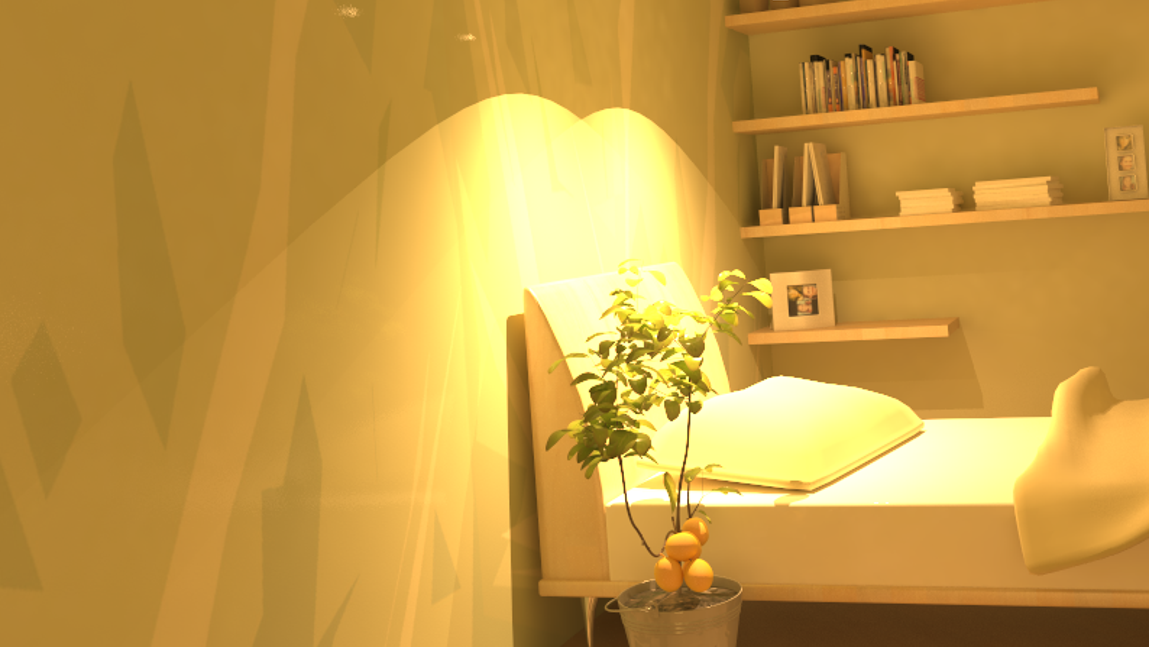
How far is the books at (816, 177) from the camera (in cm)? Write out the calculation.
Opposite edges: (813, 142), (824, 204)
Physical size ≈ 23.9 cm
Size in pixels = √((824 − 813)² + (204 − 142)²) = 63 px
Focal length ≈ 1280 px
Distance from the camera = focal length × physical size / size in pixels = 1280 × 23.9 / 63 = 485.6 cm
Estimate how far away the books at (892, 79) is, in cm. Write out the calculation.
Opposite edges: (890, 46), (895, 105)
Physical size ≈ 22.5 cm
Size in pixels = √((895 − 890)² + (105 − 46)²) = 59 px
Distance from the camera = focal length × physical size / size in pixels = 1280 × 22.5 / 59 = 488.1 cm
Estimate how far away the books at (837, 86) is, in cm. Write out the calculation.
Opposite edges: (835, 63), (838, 111)
Physical size ≈ 18.3 cm
Size in pixels = √((838 − 835)² + (111 − 63)²) = 48 px
Distance from the camera = focal length × physical size / size in pixels = 1280 × 18.3 / 48 = 488.0 cm
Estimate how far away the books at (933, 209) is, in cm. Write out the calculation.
Opposite edges: (900, 210), (960, 208)
Physical size ≈ 22.3 cm
Size in pixels = √((960 − 900)² + (210 − 208)²) = 60 px
Distance from the camera = focal length × physical size / size in pixels = 1280 × 22.3 / 60 = 475.7 cm
